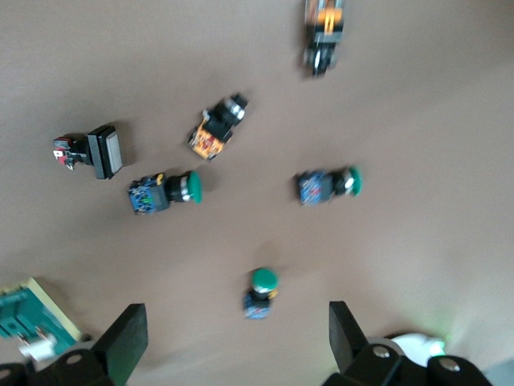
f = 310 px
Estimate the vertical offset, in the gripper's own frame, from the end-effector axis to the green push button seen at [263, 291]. 0.112 metres down
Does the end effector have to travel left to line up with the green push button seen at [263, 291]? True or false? false
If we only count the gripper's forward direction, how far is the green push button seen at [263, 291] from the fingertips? 0.271 metres
